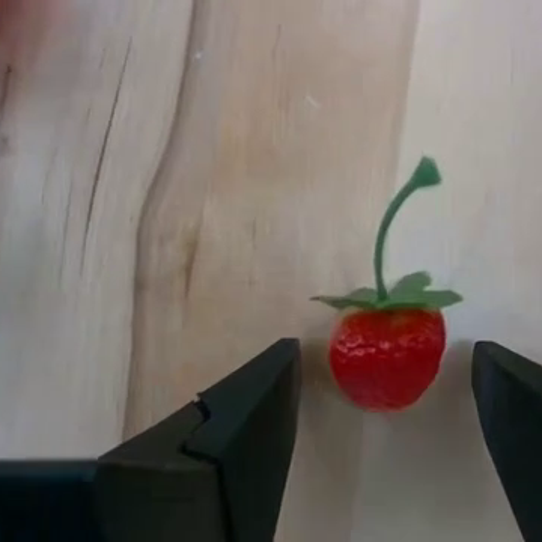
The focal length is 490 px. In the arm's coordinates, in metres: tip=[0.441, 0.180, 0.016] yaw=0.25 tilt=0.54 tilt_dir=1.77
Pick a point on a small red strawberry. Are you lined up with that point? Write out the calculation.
Small red strawberry: at (386, 357)
Going straight down, the gripper lands at: (387, 360)
Gap right in the picture ≈ -0.002 m
Gap up in the picture ≈ 0.000 m
Picture right, in the arm's axes = (cos(yaw), sin(yaw)) = (cos(0.25), sin(0.25)) = (0.969, 0.247)
Picture up, in the arm's axes = (-sin(yaw), cos(yaw)) = (-0.247, 0.969)
Move = gap right * picture right + gap up * picture up = -0.002 * (0.969, 0.247) + 0.000 * (-0.247, 0.969) = (-0.002, 0.000) m
Goal = tip + move = (0.441, 0.180) + (-0.002, 0.000) = (0.439, 0.180) m
Length of the move = sqrt((-0.002)^2 + 0.000^2) = 0.002 m
Lined up (within 0.02 m)? 0.002 < 0.02, so yes
